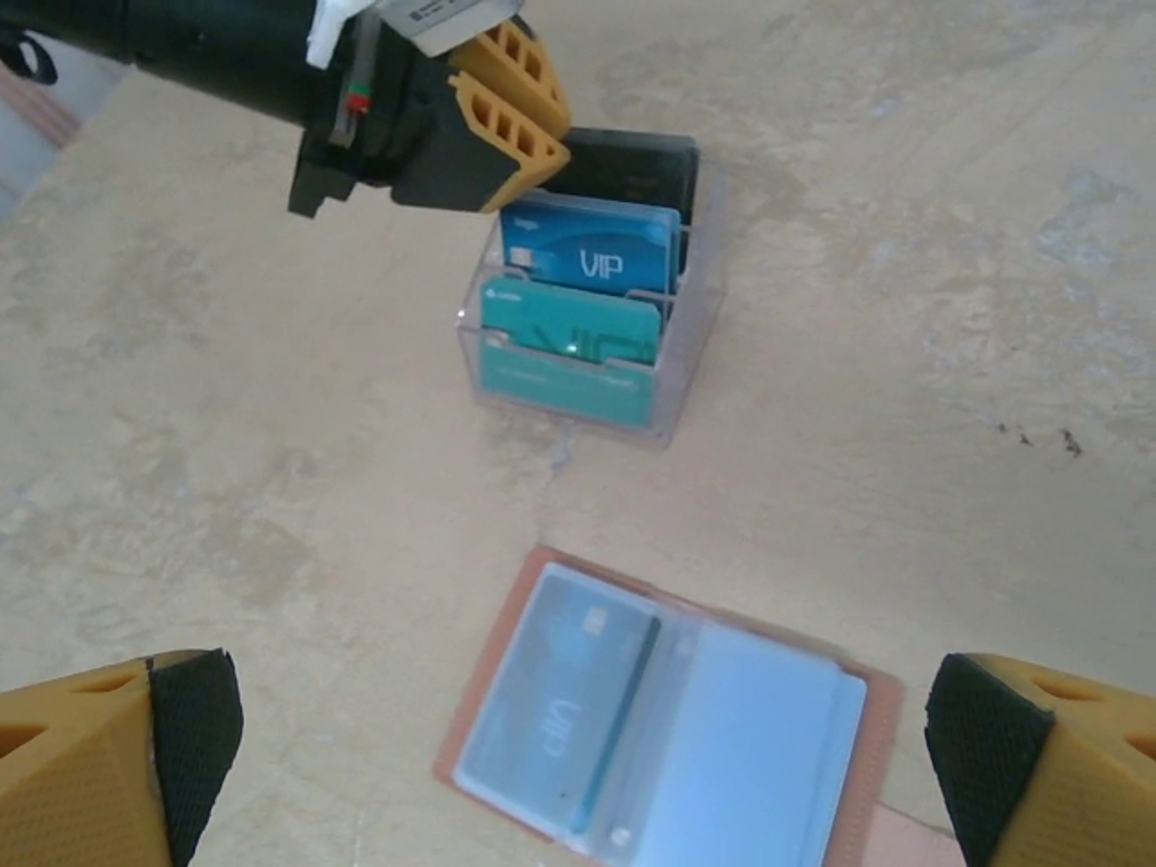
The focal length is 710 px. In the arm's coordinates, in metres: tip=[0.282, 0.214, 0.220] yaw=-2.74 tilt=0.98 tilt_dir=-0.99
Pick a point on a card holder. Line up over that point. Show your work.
Card holder: pixel (627, 398)
Where the gripper would land: (713, 765)
Offset right in the picture ≈ -0.026 m
Offset up in the picture ≈ 0.152 m
Picture right, in the arm's axes = (cos(yaw), sin(yaw)) = (cos(-2.74), sin(-2.74)) = (-0.920, -0.391)
Picture up, in the arm's axes = (-sin(yaw), cos(yaw)) = (0.391, -0.920)
Move = offset right × picture right + offset up × picture up = -0.026 × (-0.920, -0.391) + 0.152 × (0.391, -0.920) = (0.083, -0.130) m
Target = tip + move = (0.282, 0.214) + (0.083, -0.130) = (0.365, 0.084) m
Length of the move = √(0.083² + (-0.130)²) = 0.154 m
Already lined up (within 0.02 m)? 0.154 ≥ 0.02, so no
